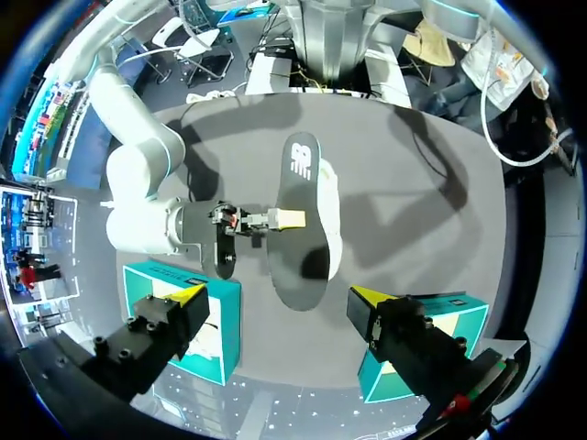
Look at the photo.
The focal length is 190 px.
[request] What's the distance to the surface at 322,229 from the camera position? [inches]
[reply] 10.3 in
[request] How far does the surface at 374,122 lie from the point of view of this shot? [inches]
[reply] 19.8 in
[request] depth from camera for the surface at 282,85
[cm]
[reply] 77.1 cm
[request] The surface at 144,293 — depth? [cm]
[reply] 51.9 cm
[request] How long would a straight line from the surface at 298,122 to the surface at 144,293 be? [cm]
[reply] 77.9 cm
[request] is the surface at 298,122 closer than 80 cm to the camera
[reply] Yep
